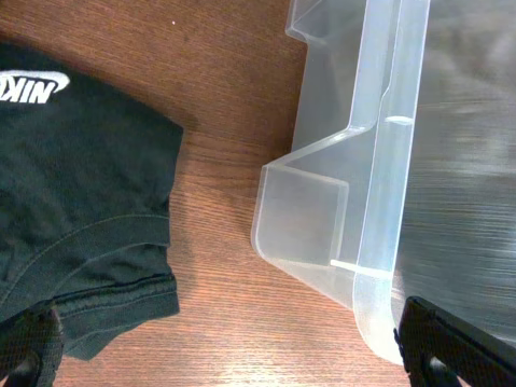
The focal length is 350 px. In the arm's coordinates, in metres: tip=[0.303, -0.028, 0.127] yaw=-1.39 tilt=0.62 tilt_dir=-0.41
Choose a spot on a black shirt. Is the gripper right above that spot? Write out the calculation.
Black shirt: at (7, 215)
Where the gripper would land: (157, 260)
Gap right in the image ≈ -0.074 m
Gap up in the image ≈ 0.026 m
Image right, in the arm's axes = (cos(yaw), sin(yaw)) = (cos(-1.39), sin(-1.39)) = (0.180, -0.984)
Image up, in the arm's axes = (-sin(yaw), cos(yaw)) = (0.984, 0.180)
Move = gap right · image right + gap up · image up = -0.074 · (0.180, -0.984) + 0.026 · (0.984, 0.180) = (0.012, 0.077) m
Target = tip + move = (0.303, -0.028) + (0.012, 0.077) = (0.315, 0.049) m
Distance to move = √(0.012² + 0.077²) = 0.078 m
Lined up (within 0.02 m)? 0.078 ≥ 0.02, so no
